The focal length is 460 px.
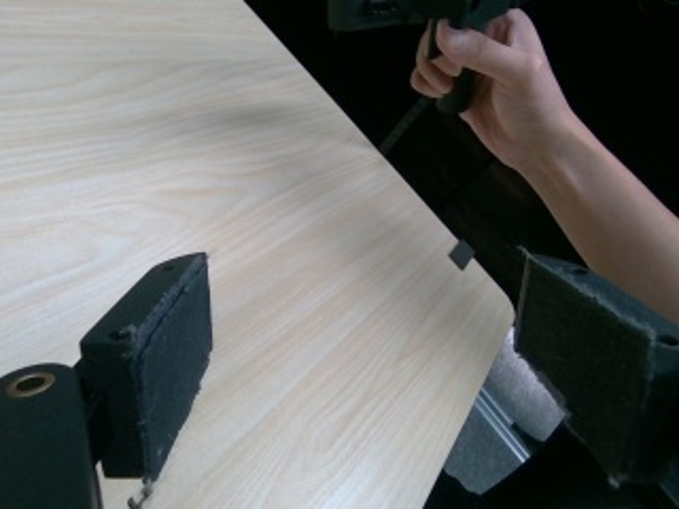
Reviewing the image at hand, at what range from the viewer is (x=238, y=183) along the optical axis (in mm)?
348

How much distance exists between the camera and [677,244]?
0.31 metres

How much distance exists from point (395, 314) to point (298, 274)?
8.9cm

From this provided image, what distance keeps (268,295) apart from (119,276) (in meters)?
0.09

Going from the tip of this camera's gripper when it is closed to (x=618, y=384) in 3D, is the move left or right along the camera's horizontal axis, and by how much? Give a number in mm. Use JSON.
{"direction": "right", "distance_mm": 38}

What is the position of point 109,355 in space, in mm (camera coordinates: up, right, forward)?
(-14, -33, 65)

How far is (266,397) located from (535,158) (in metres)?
0.24

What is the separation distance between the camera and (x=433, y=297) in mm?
410

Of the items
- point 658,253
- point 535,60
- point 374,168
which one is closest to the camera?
point 535,60

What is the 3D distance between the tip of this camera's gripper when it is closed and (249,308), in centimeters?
18.6

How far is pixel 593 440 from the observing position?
7.8 cm

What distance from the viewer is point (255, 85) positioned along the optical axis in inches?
17.39

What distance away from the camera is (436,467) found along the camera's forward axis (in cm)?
30.1

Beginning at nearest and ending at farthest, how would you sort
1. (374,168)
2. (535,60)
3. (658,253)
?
1. (535,60)
2. (658,253)
3. (374,168)

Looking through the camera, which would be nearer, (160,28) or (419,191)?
(160,28)

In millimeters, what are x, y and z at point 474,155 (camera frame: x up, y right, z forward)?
(277, 377, 1305)

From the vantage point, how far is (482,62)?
277 millimetres

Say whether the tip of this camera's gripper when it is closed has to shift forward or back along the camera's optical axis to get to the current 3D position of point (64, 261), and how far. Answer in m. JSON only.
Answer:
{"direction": "forward", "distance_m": 0.120}

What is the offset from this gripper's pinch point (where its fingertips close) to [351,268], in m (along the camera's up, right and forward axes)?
(-0.003, 0.003, 0.254)

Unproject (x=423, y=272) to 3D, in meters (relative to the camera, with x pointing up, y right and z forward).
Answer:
(-0.016, 0.076, 0.423)

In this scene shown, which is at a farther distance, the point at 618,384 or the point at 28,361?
the point at 28,361

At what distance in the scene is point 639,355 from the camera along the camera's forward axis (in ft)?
0.23

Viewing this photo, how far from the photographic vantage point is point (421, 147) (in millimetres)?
1379

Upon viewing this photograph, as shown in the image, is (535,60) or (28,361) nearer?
(28,361)

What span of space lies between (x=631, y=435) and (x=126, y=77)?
0.38 metres

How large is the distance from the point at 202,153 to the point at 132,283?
13.1 cm

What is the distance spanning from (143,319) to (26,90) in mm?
292
